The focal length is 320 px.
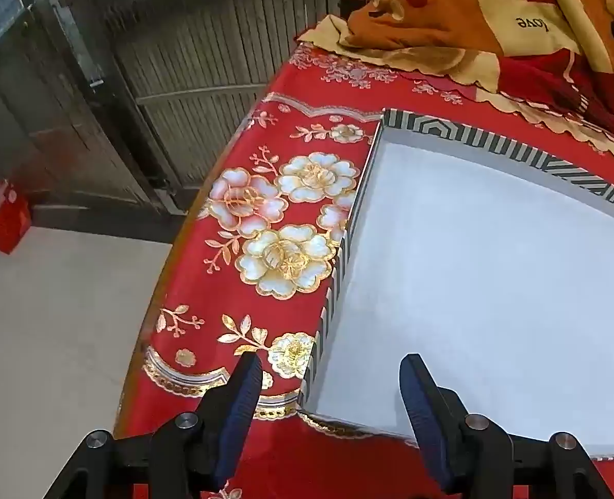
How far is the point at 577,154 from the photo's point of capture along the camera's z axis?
256 millimetres

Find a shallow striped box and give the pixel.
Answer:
(607, 188)

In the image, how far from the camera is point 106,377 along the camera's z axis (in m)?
1.012

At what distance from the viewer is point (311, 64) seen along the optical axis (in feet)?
1.138

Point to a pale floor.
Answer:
(40, 351)

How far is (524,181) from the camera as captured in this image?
0.751ft

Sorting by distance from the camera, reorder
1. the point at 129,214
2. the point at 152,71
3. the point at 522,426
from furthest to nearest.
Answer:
the point at 129,214 > the point at 152,71 > the point at 522,426

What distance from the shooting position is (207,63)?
697 mm

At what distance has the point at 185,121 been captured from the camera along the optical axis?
89.9cm

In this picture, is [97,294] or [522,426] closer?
[522,426]

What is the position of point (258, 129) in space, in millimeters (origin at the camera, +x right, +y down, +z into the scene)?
(-44, -109, 271)

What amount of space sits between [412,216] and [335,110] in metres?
0.147

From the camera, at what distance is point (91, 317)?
1144mm

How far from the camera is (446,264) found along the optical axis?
198mm

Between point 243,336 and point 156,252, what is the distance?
1.221 metres

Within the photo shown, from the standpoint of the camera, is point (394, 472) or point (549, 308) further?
point (549, 308)

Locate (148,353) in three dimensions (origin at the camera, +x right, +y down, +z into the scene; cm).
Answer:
(-10.1, 6.2, 17.3)

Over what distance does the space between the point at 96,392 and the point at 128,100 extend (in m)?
1.084

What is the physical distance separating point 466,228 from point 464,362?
0.322 ft
